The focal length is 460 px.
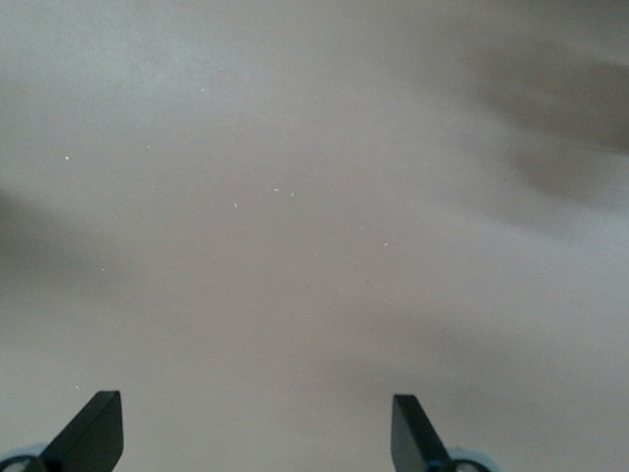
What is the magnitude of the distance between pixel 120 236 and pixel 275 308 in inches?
8.60

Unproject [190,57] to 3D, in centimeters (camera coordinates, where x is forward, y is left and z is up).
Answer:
(54.5, 14.9, 21.4)

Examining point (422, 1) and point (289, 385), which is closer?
point (422, 1)

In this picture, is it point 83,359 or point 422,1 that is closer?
point 422,1

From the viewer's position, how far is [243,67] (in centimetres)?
54.7

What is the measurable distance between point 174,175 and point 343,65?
244 millimetres

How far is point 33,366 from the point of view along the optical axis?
600mm

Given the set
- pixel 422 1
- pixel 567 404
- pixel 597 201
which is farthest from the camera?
pixel 567 404

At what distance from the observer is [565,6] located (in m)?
0.542

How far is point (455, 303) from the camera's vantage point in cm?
59.3

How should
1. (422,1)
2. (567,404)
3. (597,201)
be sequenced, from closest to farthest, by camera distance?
1. (422,1)
2. (597,201)
3. (567,404)

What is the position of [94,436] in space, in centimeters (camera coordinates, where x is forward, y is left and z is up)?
(12.6, 6.2, -5.7)

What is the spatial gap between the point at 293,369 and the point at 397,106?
1.173 ft

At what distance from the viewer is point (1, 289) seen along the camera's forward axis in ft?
1.914

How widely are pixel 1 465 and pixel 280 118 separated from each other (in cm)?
48.4

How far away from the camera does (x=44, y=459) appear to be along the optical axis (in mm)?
111

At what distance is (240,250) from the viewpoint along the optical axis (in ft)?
1.902

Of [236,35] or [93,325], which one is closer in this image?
[236,35]

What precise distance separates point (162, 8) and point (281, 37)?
146mm

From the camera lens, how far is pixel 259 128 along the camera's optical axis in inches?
21.97

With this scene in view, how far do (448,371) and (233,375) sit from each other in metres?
0.282

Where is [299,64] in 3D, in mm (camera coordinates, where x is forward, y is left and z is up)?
(547, 19, 204)

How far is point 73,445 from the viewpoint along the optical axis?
115mm
